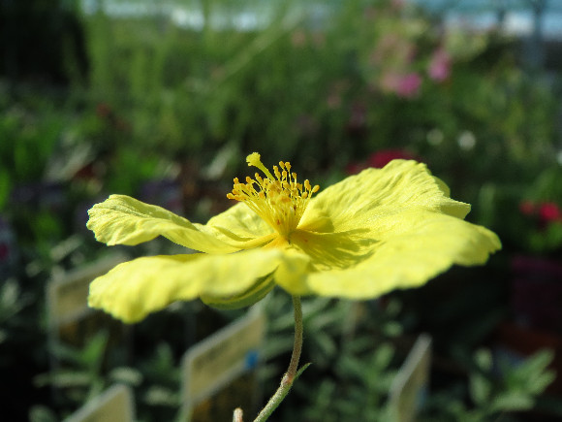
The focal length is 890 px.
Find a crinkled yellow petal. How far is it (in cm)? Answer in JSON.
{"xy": [409, 256], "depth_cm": 6.0}
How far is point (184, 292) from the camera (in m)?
0.058
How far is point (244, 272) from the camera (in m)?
0.059
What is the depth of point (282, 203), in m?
0.073
